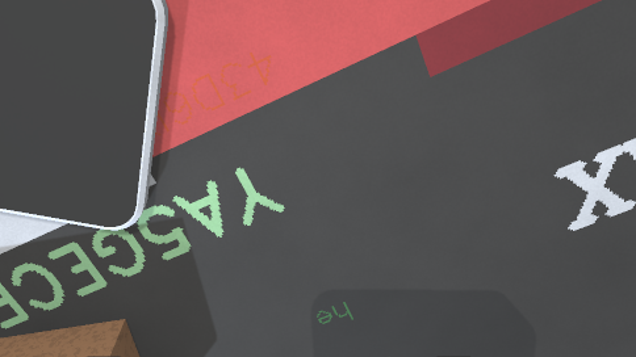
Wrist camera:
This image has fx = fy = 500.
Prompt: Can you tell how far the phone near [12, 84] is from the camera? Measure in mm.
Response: roughly 133 mm

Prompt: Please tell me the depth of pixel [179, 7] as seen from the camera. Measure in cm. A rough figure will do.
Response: roughly 14 cm

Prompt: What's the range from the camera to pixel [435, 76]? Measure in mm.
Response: roughly 151 mm

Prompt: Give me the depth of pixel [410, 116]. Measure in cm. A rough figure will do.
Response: roughly 15 cm

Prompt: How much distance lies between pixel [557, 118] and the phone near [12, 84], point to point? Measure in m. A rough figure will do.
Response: roughly 0.16 m

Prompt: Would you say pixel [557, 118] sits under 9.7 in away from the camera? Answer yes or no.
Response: yes

